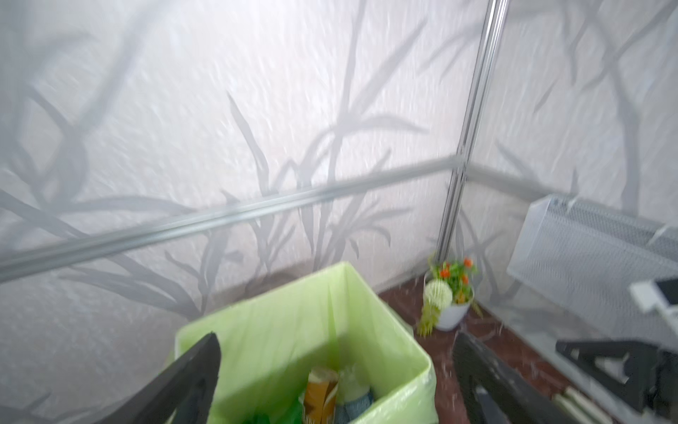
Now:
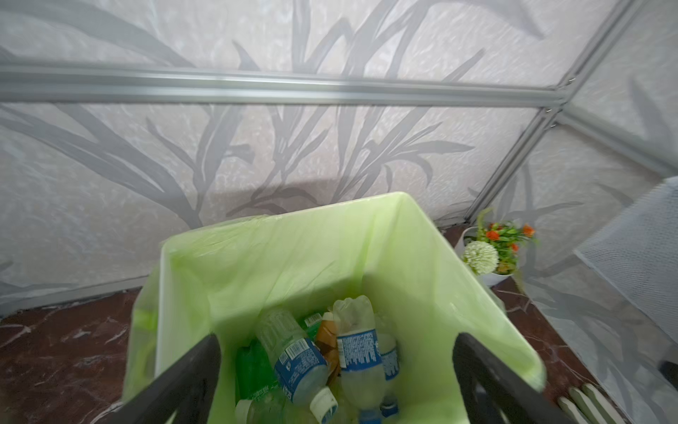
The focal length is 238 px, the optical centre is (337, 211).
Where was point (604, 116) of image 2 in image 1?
[492, 167]
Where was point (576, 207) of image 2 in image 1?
[505, 234]
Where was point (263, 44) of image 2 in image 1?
[240, 186]
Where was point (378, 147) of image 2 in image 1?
[338, 226]
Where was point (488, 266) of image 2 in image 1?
[444, 301]
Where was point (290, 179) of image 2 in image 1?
[274, 267]
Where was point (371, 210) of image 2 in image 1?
[328, 278]
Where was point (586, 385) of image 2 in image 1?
[566, 390]
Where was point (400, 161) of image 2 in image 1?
[359, 232]
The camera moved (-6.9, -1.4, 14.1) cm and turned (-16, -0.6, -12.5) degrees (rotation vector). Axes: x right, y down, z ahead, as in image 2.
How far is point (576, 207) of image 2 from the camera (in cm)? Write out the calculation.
Same point in image 1: (505, 234)
Lens distortion: small
Without the rotation = (505, 234) rotated by (16, 0.6, 12.5) degrees = (505, 204)
Shift in x = 505 - 576 = -71 px
Pixels from centre = 505 - 337 = 168 px
Depth = (focal length * move right - pixels from centre * move ahead) / shift = (238 * (-6.9) - 168 * 14.1) / (-71) = (-1642.2 - 2368.8) / (-71) = -4011 / (-71) = 56.5 cm
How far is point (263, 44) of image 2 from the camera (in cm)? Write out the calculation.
Same point in image 1: (240, 186)
Lens distortion: small, but non-square pixels can throw off triangulation
Depth: about 32.0 cm
